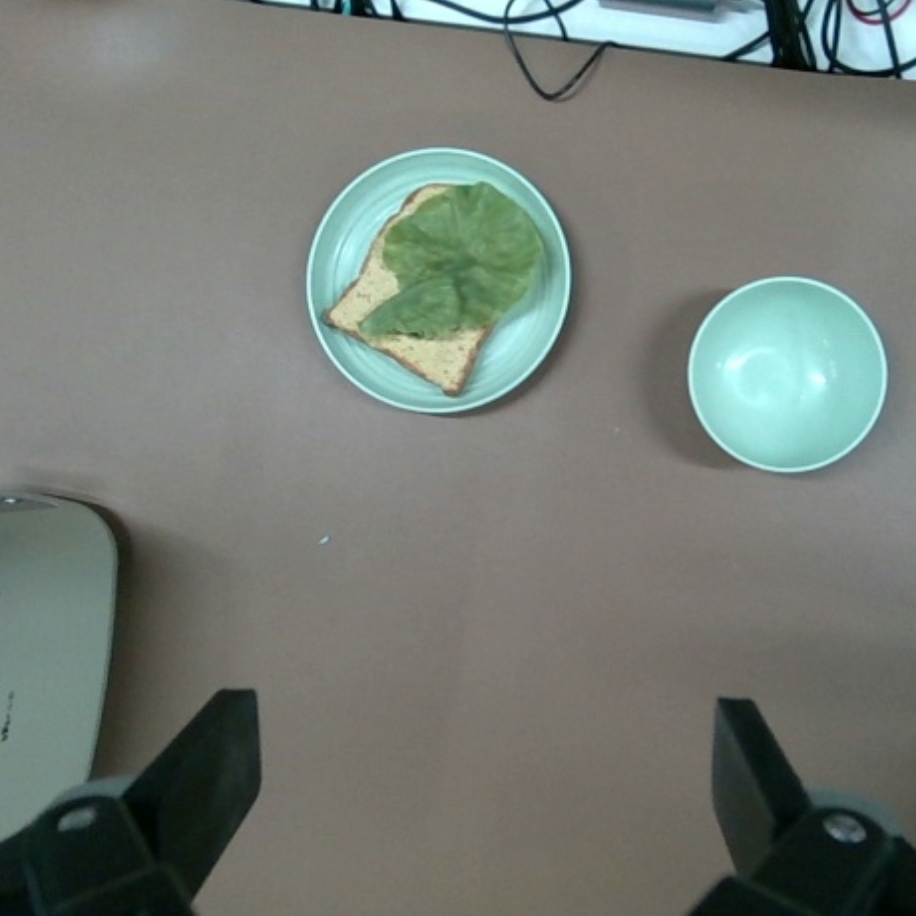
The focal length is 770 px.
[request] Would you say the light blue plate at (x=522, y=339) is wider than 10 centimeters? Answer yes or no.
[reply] Yes.
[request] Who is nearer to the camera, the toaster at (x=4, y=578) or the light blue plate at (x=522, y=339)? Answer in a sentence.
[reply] It looks like the toaster is nearer.
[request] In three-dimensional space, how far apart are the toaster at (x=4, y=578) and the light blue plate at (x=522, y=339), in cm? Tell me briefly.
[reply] Around 37.6 centimeters.
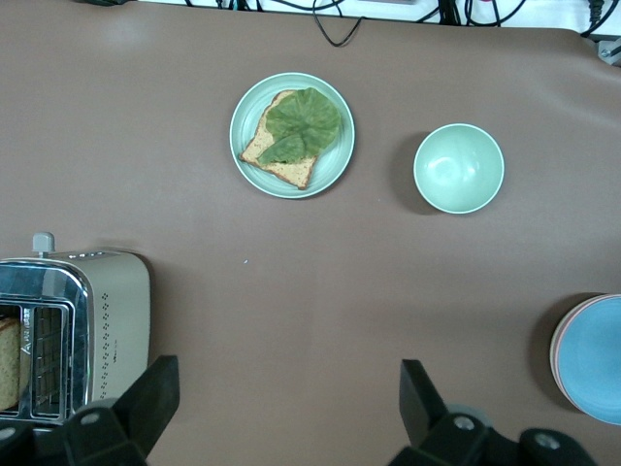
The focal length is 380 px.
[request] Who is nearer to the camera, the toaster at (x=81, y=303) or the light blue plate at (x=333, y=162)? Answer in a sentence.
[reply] It looks like the toaster is nearer.
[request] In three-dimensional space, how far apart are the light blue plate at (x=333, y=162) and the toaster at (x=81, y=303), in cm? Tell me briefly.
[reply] Around 40.5 centimeters.
